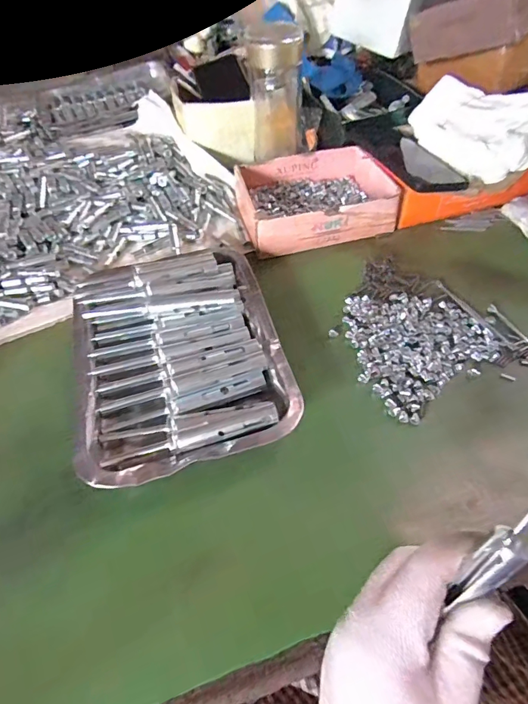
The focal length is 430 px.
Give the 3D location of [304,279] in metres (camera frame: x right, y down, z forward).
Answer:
(0.046, -0.084, 0.496)

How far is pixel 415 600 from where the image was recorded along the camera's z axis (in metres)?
0.20

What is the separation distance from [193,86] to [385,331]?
0.48 meters

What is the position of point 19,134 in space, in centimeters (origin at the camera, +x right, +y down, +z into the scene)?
(-40.3, -35.9, 71.0)

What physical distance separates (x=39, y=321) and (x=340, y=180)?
41.7 centimetres

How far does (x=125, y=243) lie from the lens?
536 mm

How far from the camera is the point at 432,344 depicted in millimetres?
413

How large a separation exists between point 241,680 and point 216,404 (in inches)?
7.62

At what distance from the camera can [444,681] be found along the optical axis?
0.19m

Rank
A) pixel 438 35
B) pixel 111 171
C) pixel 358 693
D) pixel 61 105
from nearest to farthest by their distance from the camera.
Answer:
pixel 358 693, pixel 438 35, pixel 111 171, pixel 61 105

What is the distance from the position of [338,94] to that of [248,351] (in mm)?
444

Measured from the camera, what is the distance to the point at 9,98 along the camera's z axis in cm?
85.8

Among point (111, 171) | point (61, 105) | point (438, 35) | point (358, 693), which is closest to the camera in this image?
point (358, 693)

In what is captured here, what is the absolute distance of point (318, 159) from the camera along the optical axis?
566 mm

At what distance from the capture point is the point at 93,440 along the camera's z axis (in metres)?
0.34

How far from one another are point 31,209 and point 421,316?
51.1 centimetres

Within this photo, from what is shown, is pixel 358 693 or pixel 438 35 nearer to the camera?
pixel 358 693

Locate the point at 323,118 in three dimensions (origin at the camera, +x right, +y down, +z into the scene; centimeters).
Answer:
(7.9, -30.9, 57.0)

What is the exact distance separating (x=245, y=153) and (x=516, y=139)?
32.8 centimetres

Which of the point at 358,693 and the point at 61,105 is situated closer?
the point at 358,693

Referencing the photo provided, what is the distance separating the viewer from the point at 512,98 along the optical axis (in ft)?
1.58

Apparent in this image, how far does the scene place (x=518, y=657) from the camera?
0.37 meters

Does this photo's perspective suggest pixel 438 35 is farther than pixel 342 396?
Yes
